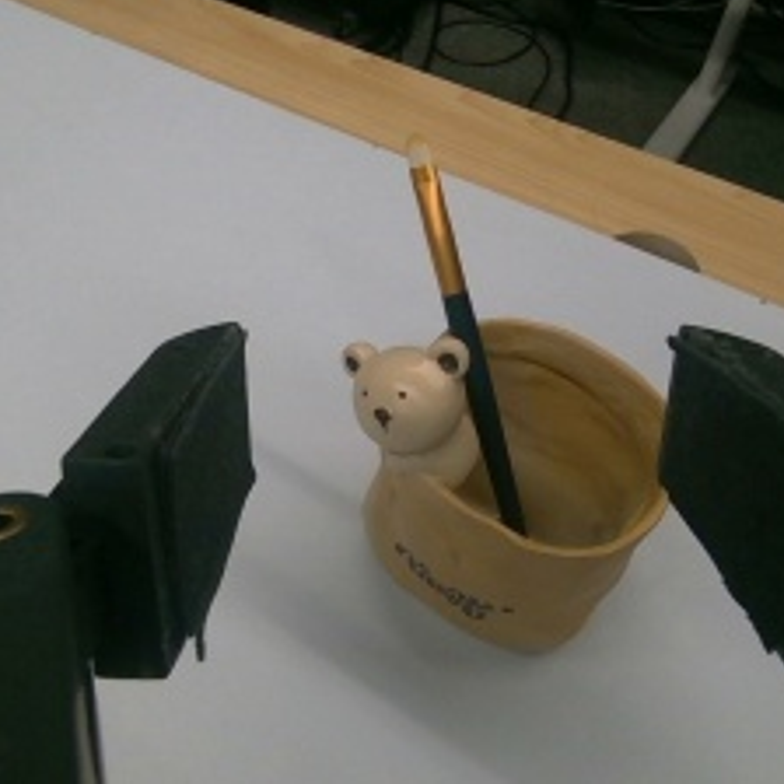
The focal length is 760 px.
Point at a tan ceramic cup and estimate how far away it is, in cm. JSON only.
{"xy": [516, 586], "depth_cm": 19.6}
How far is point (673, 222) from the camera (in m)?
0.40
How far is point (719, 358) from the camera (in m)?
0.09
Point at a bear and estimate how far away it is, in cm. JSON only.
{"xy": [411, 407], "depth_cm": 17.8}
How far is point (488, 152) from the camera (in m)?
0.43
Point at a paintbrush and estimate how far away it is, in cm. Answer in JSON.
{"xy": [509, 502], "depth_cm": 23.3}
